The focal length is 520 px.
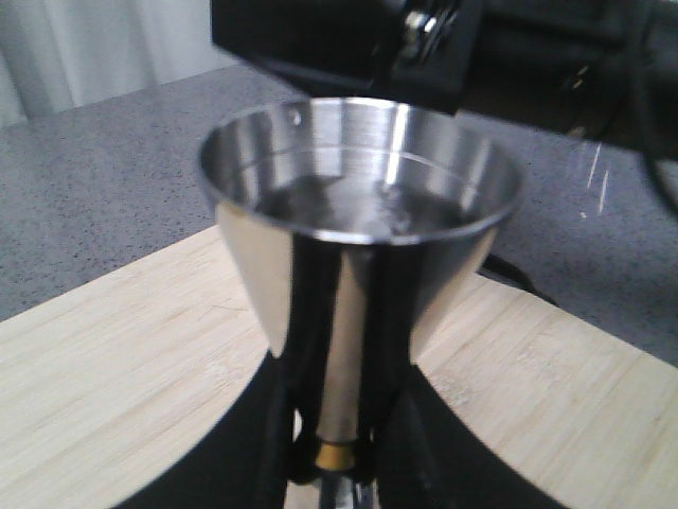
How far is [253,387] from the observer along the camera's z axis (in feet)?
0.282

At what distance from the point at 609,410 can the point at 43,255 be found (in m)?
0.340

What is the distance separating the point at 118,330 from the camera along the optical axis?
26.7 cm

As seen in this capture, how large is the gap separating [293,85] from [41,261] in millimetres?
248

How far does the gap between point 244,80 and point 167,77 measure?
96 millimetres

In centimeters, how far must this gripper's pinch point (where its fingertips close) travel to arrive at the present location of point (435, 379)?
13.3

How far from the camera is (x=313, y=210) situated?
10.1cm

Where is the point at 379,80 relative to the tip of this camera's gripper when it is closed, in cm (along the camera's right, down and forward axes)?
(1.3, -8.3, 5.4)

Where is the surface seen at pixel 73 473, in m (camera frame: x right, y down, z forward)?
(-0.103, 0.093, 0.204)

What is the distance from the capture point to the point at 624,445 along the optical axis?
21.1 centimetres

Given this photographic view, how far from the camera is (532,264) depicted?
333 mm

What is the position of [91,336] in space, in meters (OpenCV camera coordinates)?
(-0.124, 0.052, 0.264)

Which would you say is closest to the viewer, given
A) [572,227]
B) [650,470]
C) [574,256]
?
[650,470]

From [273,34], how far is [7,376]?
19.8cm

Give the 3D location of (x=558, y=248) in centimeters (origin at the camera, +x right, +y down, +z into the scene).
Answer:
(14.5, 1.0, 34.8)

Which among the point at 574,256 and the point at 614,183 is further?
the point at 614,183

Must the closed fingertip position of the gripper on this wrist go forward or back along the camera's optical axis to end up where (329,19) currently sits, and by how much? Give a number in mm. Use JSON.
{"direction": "forward", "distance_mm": 51}

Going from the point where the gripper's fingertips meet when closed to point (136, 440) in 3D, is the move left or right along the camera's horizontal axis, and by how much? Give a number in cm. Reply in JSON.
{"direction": "left", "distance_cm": 8.3}

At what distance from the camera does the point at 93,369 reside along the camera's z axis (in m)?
0.246

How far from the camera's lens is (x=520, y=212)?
38.5 cm

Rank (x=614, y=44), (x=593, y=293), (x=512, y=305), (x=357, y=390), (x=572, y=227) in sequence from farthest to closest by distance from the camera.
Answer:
(x=572, y=227) > (x=593, y=293) > (x=512, y=305) > (x=614, y=44) > (x=357, y=390)

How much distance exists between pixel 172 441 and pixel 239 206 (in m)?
0.183

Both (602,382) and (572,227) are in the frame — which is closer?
(602,382)

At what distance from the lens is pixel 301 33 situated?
0.571 ft

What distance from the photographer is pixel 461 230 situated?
63mm

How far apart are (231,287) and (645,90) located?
0.215 metres

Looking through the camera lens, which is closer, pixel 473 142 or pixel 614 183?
pixel 473 142
